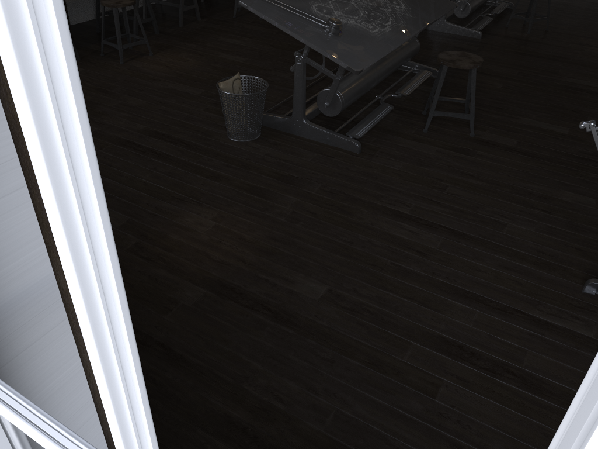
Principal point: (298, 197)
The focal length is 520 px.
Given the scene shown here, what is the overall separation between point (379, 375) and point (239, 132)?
2.06 meters

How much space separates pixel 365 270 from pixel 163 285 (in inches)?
38.0

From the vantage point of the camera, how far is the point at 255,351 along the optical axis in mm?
2096

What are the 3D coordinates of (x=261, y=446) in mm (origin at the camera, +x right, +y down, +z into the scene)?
(-128, 847, 1762)

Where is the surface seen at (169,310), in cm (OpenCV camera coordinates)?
(-57, 50, 227)

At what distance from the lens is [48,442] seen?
1.70ft

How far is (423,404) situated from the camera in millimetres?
1911

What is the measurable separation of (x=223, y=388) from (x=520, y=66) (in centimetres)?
450

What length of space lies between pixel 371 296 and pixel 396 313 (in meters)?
0.14

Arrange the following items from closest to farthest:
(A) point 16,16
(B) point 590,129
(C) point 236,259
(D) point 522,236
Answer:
(A) point 16,16 < (B) point 590,129 < (C) point 236,259 < (D) point 522,236

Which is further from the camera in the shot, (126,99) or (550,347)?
(126,99)

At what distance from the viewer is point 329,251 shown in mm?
2643

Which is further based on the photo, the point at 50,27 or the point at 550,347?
the point at 550,347

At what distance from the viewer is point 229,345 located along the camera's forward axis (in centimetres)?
212

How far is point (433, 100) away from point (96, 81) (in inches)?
112

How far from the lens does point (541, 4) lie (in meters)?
7.40

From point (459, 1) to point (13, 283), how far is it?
6099mm

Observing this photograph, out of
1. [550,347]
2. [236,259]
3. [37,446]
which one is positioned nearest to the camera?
[37,446]

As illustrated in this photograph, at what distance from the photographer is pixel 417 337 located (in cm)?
218

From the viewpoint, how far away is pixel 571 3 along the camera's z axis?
751 cm

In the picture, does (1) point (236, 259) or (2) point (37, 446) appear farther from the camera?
(1) point (236, 259)

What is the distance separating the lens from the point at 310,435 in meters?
1.80

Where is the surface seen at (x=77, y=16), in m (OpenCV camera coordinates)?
(-2.52, -2.06, 5.89)
